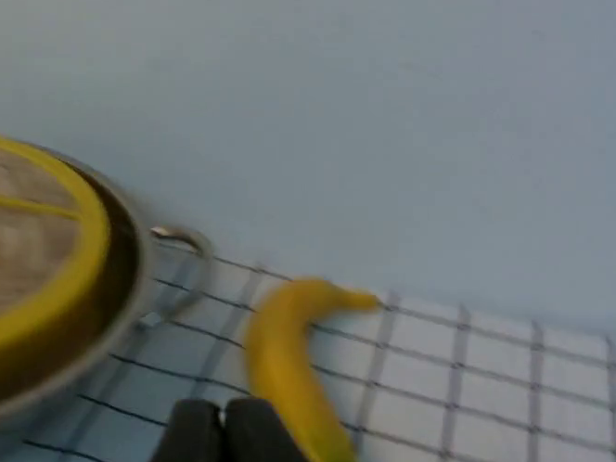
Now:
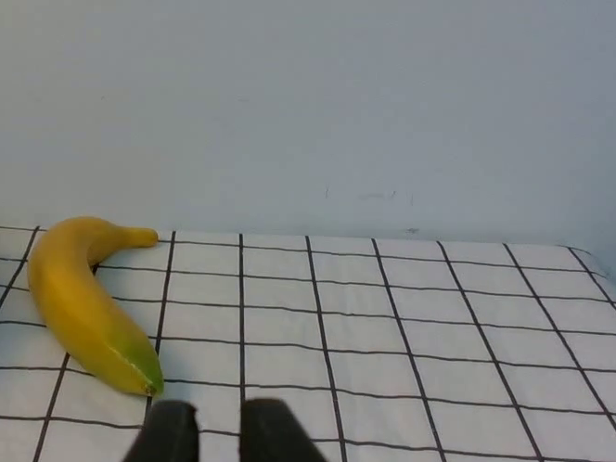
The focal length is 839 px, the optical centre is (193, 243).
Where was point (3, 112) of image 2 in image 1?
[251, 155]
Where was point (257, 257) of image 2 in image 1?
[480, 344]
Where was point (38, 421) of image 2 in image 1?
out of view
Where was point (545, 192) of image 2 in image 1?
out of view
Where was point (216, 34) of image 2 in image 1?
[493, 119]
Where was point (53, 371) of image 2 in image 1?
hidden
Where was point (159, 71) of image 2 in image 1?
[420, 145]
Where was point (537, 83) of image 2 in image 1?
out of view
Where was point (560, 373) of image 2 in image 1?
out of view
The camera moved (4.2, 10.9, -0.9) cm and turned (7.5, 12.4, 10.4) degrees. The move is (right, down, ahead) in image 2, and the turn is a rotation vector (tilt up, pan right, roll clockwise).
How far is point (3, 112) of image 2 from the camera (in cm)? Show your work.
Same point in image 1: (251, 155)
Lens distortion: small
Corrected for the turn = (251, 155) rotated by (-7.5, -12.4, -10.4) degrees = (62, 272)
Disparity in y = 272 - 112 = 160 px
Pixels from centre = 272 - 243 = 29 px
Depth = (focal length × move down - pixels from centre × move ahead) / disparity = (839 × 10.9 - 29 × (-0.9)) / 160 = (9145.1 - (-26.1)) / 160 = 9171.2 / 160 = 57.3 cm
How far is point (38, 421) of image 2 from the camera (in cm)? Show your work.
Same point in image 1: out of view, so can't triangulate
Estimated depth ≈ 40.8 cm
